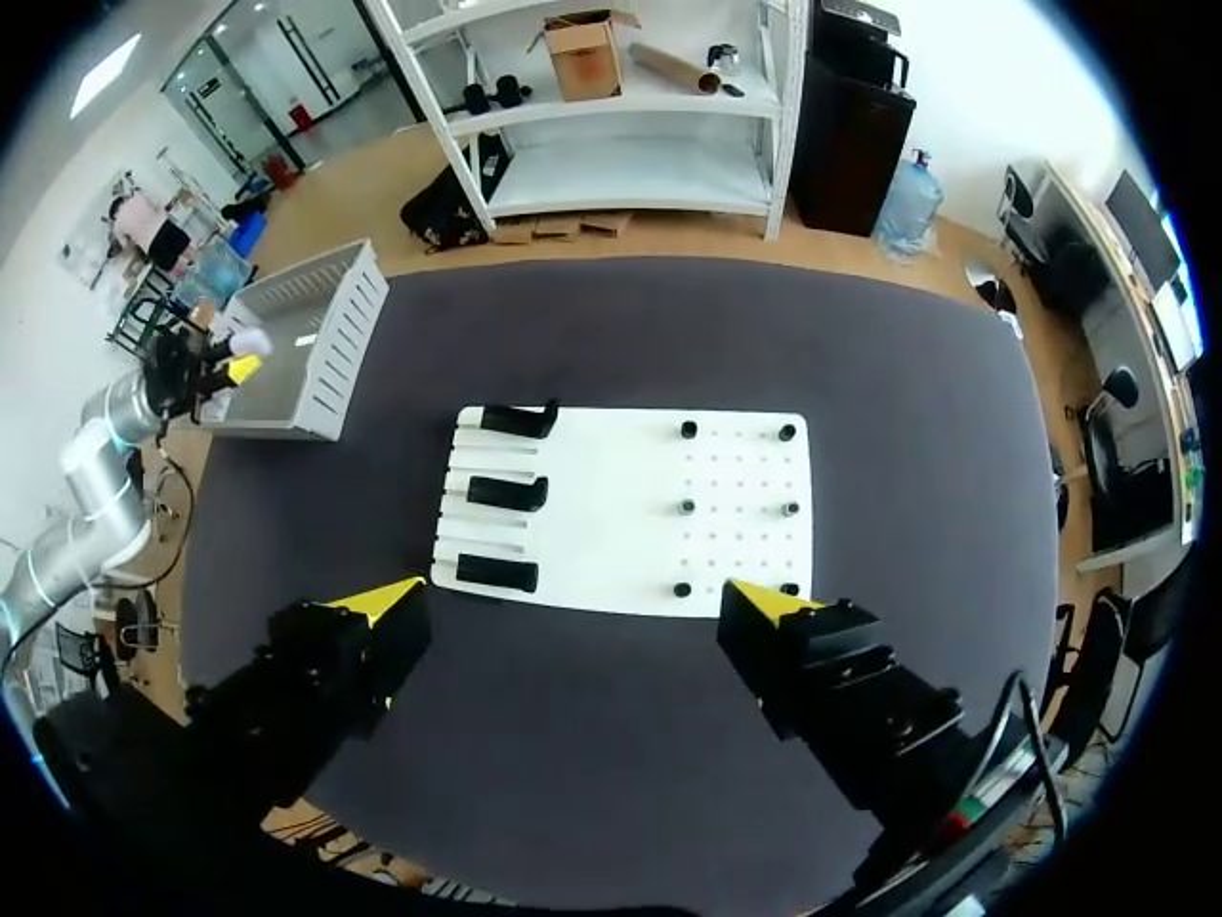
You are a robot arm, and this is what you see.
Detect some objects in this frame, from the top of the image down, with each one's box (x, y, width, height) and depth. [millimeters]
- black backpack: [399, 134, 111, 118]; 1403 mm
- white metal shelf: [489, 138, 282, 80]; 1329 mm
- cardboard box: [533, 214, 47, 27]; 1407 mm
- black handle: [479, 399, 80, 40]; 315 mm
- white pegboard: [432, 407, 381, 210]; 294 mm
- black handle: [468, 476, 80, 36]; 295 mm
- black handle: [456, 554, 82, 40]; 273 mm

